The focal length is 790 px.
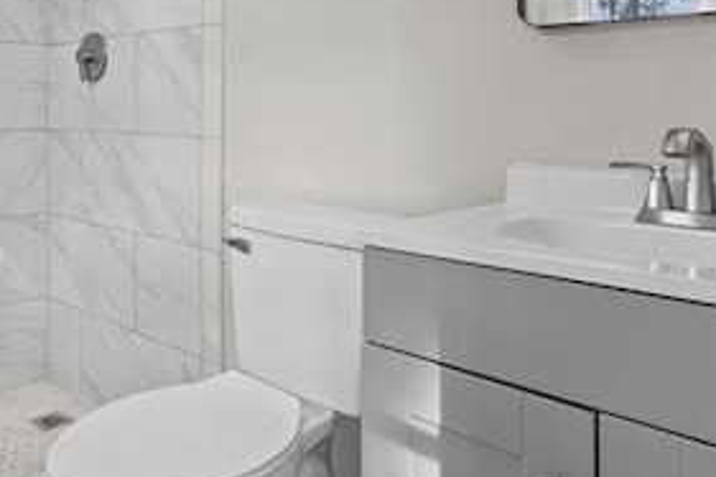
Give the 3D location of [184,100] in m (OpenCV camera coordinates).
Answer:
(-0.48, -0.38, 2.12)

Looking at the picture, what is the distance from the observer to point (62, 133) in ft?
8.19

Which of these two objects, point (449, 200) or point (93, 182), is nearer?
point (449, 200)

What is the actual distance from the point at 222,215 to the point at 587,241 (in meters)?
0.99

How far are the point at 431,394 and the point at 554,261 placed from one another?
0.88ft

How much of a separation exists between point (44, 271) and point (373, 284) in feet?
5.74

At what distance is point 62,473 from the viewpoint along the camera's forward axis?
1.27 metres

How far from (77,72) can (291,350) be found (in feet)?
4.37

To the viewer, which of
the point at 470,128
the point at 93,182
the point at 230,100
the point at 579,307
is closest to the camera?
the point at 579,307

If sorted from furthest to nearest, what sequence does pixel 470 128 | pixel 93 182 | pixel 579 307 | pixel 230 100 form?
pixel 93 182, pixel 230 100, pixel 470 128, pixel 579 307

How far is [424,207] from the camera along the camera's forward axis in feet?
5.55

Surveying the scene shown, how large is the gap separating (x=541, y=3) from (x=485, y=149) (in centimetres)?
29

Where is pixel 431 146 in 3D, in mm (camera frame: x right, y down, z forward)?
(141, -192, 1661)

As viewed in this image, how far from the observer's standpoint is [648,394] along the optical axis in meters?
1.00

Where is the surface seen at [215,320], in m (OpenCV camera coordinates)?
(-0.38, 0.21, 2.11)

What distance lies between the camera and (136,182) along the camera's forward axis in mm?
2269

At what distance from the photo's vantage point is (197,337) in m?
2.15

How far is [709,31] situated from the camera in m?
1.36

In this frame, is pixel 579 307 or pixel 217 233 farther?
pixel 217 233

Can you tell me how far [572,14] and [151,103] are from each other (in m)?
1.22

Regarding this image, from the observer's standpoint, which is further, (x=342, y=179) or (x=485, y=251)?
(x=342, y=179)

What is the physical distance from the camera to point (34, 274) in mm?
2559

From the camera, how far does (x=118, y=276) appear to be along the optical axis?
2358 millimetres
